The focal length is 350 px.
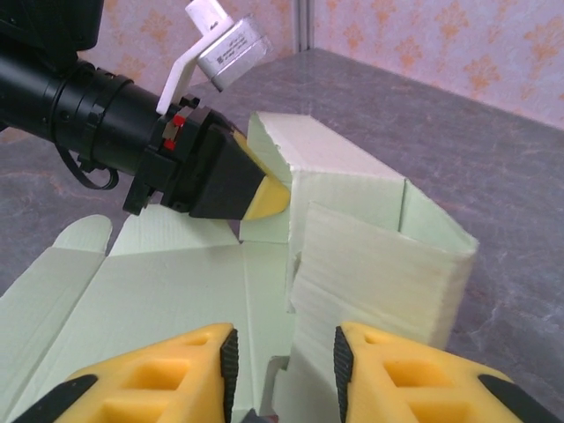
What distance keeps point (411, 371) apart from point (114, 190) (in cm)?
42.2

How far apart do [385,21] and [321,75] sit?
5.91 inches

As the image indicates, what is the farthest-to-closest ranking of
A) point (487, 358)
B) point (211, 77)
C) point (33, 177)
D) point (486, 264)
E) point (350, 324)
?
point (33, 177), point (486, 264), point (487, 358), point (211, 77), point (350, 324)

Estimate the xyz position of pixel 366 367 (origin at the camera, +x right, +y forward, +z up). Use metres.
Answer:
(0.015, 0.066, -0.031)

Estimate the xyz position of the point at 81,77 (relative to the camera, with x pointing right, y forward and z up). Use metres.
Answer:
(-0.120, 0.200, 0.077)

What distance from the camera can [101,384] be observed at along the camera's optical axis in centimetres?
6.0

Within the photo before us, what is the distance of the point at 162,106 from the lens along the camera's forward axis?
20.3 centimetres

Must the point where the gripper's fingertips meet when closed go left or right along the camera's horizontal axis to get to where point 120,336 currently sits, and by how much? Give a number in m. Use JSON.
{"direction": "left", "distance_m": 0.089}

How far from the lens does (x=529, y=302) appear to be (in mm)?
272

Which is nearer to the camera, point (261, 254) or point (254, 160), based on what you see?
point (254, 160)

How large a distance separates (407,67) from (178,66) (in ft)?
1.80

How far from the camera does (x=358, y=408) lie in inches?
2.69

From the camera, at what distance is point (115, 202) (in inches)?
15.73

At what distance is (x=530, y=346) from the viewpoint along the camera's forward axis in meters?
0.25

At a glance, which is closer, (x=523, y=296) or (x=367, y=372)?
(x=367, y=372)

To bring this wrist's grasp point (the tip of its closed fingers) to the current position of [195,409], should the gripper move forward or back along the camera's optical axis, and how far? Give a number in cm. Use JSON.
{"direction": "back", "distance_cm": 3.8}

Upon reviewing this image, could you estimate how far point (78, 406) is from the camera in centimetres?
5.4

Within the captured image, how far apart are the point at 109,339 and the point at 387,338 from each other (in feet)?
0.53

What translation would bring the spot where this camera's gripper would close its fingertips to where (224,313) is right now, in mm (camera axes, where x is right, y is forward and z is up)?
(-35, 103, -25)

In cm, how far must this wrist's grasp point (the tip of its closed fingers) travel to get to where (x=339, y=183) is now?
4.7

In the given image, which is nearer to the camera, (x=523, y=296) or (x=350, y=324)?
(x=350, y=324)

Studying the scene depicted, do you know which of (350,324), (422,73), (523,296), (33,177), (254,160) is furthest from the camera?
(422,73)

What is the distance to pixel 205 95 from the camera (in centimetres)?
61.5

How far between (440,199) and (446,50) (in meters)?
0.33

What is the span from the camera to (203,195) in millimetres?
218

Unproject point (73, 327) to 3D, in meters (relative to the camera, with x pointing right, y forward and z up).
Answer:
(-0.115, 0.185, -0.064)

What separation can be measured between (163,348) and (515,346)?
26.8 centimetres
